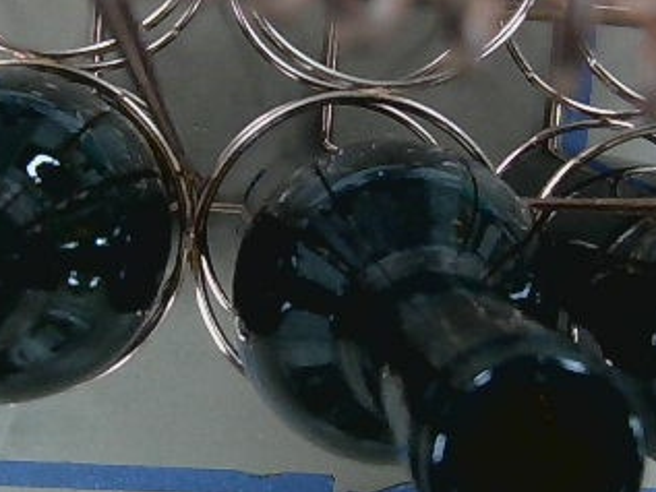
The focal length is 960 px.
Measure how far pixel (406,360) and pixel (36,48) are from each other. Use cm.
25.7
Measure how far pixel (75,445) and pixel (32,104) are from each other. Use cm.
20.3
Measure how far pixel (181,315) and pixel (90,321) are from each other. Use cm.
17.5
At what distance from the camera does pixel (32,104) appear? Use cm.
19.7
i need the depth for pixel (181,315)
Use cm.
36.5
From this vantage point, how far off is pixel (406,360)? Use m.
0.136
